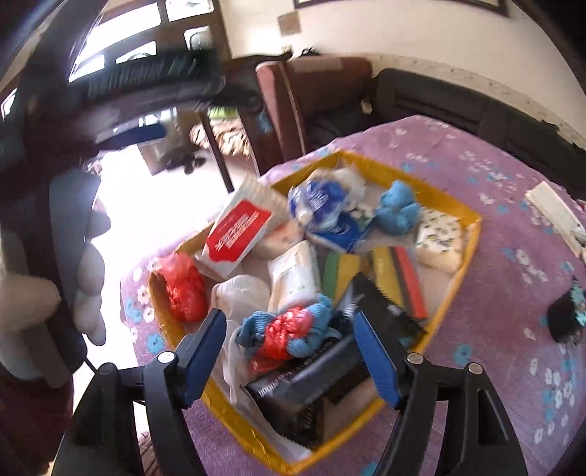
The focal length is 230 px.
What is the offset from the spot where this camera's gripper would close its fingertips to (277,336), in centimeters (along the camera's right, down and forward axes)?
(-1.0, 2.1, 1.9)

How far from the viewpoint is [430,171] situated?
1.062 feet

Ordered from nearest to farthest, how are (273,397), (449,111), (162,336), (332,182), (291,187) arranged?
(273,397) → (162,336) → (332,182) → (291,187) → (449,111)

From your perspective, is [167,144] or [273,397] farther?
[167,144]

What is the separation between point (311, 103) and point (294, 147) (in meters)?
0.314

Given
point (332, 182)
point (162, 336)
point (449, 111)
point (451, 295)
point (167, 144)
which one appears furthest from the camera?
point (167, 144)

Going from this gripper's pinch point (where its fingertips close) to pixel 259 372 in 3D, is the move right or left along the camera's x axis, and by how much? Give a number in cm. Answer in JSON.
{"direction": "left", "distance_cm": 2.4}

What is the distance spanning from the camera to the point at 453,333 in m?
0.161

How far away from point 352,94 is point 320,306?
66.99 inches

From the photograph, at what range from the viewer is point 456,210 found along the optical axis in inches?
8.55

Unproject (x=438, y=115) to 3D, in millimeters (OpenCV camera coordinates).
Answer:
(950, -875, 1003)

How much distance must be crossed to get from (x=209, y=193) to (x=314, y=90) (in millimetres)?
1216

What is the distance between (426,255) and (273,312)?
0.530ft

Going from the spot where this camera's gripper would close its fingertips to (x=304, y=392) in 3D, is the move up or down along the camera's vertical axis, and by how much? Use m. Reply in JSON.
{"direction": "down", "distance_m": 0.050}

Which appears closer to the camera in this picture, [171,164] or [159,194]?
[159,194]

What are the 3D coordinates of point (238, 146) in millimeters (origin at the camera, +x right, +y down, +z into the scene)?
(-420, -880, 1687)

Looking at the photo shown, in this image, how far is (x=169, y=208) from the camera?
5.979ft

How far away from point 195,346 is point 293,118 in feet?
4.444

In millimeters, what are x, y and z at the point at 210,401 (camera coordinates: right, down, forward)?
(-55, 104, 124)

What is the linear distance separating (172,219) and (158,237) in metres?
0.208

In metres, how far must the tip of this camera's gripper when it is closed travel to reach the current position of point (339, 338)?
0.039

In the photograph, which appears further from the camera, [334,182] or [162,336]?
[334,182]

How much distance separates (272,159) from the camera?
0.819 m

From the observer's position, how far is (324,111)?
126.4cm

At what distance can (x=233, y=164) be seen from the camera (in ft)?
6.553

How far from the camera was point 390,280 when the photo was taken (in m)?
0.186

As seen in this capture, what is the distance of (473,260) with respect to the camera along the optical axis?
0.204m
